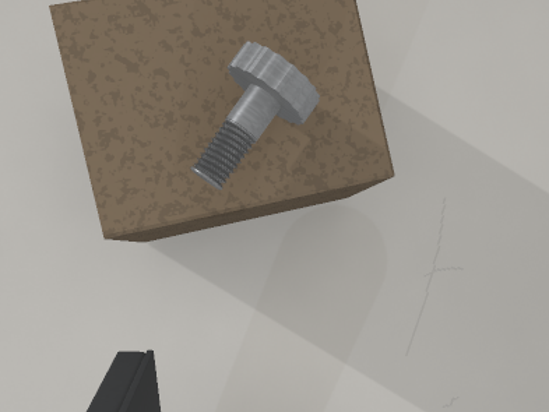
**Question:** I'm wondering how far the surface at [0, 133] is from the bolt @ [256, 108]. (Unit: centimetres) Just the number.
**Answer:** 10.8

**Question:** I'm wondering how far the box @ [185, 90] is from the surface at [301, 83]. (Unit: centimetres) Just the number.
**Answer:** 3.0

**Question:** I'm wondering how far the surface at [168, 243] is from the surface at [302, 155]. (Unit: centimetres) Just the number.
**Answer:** 7.6

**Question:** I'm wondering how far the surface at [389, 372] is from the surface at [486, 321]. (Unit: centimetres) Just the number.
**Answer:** 3.8

